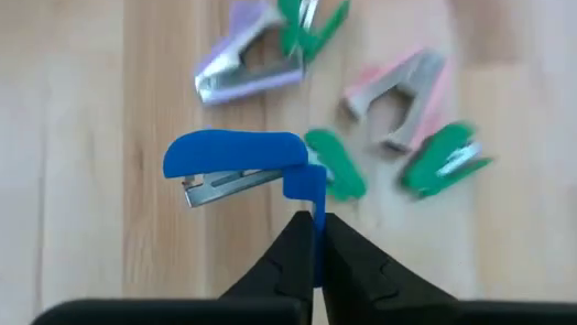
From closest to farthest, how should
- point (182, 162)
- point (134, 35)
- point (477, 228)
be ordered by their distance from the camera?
point (182, 162) < point (477, 228) < point (134, 35)

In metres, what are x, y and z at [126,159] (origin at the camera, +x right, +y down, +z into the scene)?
(-0.086, -0.002, 0.187)

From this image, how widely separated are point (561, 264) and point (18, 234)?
0.894ft

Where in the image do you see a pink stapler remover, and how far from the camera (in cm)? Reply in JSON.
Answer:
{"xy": [423, 77], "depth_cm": 17.1}

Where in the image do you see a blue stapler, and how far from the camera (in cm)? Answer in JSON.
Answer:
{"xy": [236, 163], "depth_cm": 10.0}

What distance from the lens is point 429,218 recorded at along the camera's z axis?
175 mm

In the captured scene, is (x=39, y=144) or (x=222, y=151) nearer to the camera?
(x=222, y=151)

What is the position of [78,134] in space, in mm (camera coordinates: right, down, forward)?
(-114, -15, 191)

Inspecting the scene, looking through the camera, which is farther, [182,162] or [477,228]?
[477,228]

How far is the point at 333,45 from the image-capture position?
0.618ft

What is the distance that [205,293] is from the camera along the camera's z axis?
176 mm

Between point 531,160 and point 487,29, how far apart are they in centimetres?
7.0

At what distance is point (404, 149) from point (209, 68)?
0.331ft

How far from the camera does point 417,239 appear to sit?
174mm

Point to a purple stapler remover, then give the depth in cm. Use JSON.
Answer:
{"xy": [225, 62], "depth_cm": 17.6}

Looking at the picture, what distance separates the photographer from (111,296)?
17.9 cm

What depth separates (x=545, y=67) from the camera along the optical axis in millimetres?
181

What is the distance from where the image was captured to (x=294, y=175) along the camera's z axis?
0.342ft

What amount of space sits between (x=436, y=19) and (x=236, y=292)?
0.592ft

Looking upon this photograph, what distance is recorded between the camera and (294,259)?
0.073 metres
